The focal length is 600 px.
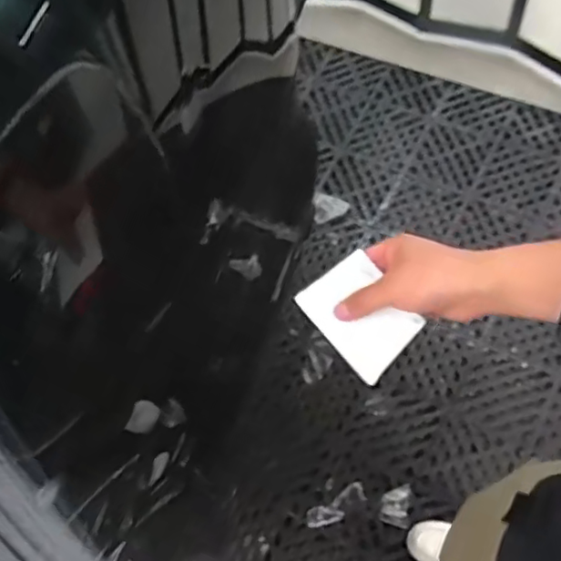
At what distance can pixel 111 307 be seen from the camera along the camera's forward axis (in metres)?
1.555

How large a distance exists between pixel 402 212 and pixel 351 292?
1.388 metres

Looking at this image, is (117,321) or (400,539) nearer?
(400,539)

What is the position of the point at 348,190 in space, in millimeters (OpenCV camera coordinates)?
(215, -276, 1951)

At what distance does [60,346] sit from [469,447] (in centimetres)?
102.3

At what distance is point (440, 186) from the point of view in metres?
1.892

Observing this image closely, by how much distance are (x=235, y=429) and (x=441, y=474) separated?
520mm

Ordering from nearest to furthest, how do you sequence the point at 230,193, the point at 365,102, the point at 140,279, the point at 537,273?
the point at 537,273 < the point at 140,279 < the point at 230,193 < the point at 365,102

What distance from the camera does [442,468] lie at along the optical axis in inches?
56.09

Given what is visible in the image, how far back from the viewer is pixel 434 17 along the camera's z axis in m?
2.271

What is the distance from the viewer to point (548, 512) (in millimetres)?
457

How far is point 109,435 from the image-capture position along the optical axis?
4.383 feet

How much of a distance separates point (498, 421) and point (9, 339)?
1192 mm

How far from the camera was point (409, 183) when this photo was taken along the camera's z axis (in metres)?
1.937

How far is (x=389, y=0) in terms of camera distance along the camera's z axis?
235.9 centimetres

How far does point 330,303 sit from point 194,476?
1012 mm

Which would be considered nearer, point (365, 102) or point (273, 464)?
point (273, 464)

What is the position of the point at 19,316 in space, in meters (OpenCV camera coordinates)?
(-0.607, 0.086, 1.391)

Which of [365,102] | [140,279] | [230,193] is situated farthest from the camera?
[365,102]

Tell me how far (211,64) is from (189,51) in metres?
0.084

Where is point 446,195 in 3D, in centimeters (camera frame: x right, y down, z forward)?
(50.2, -25.0, 186.2)

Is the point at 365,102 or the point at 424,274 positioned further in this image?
the point at 365,102

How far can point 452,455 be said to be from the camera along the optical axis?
1433 mm
